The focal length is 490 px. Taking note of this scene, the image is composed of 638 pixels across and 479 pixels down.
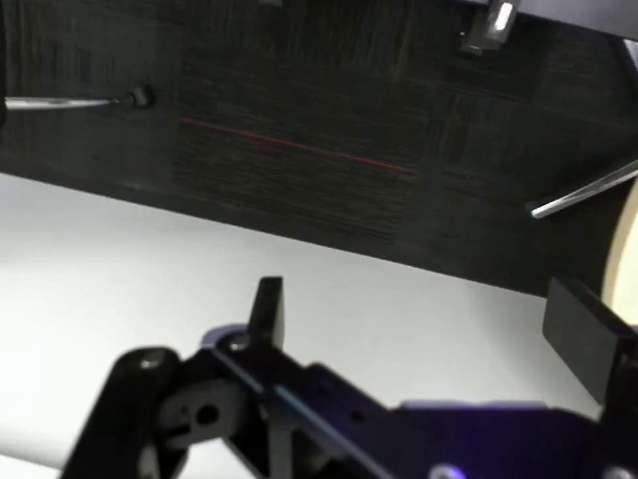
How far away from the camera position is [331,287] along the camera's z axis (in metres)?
1.03

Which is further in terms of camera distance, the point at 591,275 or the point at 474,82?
the point at 591,275

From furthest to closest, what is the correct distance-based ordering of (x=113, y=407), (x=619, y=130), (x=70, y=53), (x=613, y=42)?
1. (x=70, y=53)
2. (x=619, y=130)
3. (x=613, y=42)
4. (x=113, y=407)

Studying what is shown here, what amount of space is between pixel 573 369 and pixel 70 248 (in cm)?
101.4

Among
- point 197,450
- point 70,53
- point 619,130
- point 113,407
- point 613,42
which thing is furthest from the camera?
point 70,53

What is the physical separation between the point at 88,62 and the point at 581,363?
137.3 cm

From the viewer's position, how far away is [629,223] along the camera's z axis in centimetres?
47.1

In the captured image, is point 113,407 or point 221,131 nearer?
point 113,407

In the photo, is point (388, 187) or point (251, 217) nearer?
point (388, 187)

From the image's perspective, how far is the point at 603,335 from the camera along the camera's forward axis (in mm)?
127

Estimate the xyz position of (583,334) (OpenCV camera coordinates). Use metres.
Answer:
(0.074, 0.027, 0.136)

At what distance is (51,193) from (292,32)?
71.7cm

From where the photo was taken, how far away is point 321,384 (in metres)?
0.09

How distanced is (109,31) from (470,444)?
4.460 ft

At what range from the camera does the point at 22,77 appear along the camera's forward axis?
1278 mm

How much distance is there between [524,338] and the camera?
3.210 feet

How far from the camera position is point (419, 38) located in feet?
3.65

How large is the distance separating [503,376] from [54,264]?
2.745 feet

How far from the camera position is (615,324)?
0.13m

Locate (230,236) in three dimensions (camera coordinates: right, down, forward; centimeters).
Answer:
(-21.3, -0.7, 118.2)

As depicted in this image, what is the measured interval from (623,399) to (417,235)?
1.20 metres

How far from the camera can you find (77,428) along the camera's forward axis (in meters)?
0.57

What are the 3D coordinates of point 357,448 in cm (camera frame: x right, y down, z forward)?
(0.6, 3.3, 7.7)
